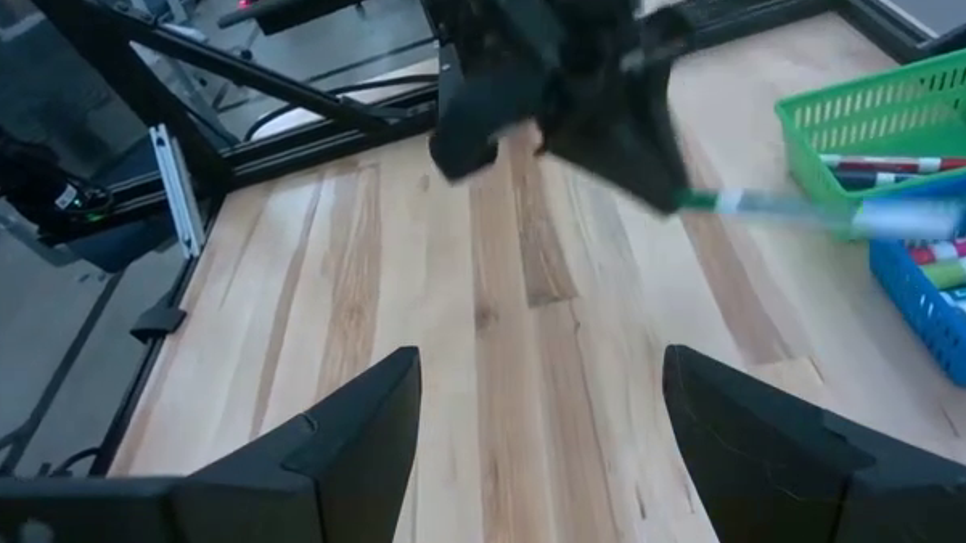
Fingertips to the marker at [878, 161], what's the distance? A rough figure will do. Approximately 16 in.
